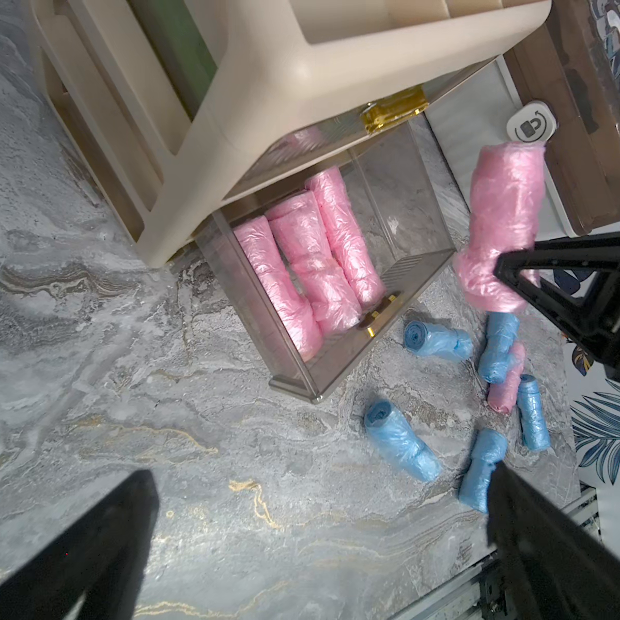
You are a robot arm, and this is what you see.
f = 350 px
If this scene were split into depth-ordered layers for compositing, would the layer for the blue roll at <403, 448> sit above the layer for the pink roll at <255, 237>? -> No
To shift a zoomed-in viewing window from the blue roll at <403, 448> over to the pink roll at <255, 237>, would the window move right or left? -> Left
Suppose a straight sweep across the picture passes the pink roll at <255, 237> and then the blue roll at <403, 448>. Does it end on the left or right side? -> Right
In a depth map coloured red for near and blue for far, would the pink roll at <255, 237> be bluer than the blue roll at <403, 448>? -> No
